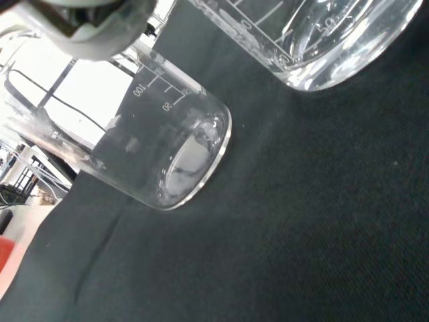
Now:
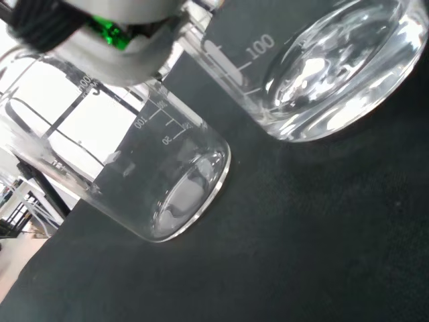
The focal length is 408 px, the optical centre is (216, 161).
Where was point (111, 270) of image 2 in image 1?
[120, 236]
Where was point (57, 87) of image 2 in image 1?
[50, 58]
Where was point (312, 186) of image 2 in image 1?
[315, 150]
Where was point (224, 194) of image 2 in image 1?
[228, 159]
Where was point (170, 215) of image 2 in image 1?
[176, 182]
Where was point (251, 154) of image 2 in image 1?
[253, 117]
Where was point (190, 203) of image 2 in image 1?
[193, 169]
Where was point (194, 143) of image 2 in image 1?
[194, 109]
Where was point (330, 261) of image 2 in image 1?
[334, 226]
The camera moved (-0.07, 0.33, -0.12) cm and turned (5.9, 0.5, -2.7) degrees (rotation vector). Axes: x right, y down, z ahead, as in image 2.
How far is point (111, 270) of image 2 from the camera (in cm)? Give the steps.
Match in image 1: (120, 236)
Lens distortion: small
Corrected for the turn = (120, 236) rotated by (-5.9, -0.5, 2.7) degrees = (109, 276)
Disparity in y = 276 - 270 = 6 px, too small to triangulate
Depth by eye: about 22.3 cm
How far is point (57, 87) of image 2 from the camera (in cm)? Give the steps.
Match in image 1: (50, 58)
Lens distortion: small
Corrected for the turn = (50, 58) rotated by (-5.9, -0.5, 2.7) degrees = (53, 94)
Disparity in y = 94 - 87 = 7 px, too small to triangulate
Depth by eye: about 16.0 cm
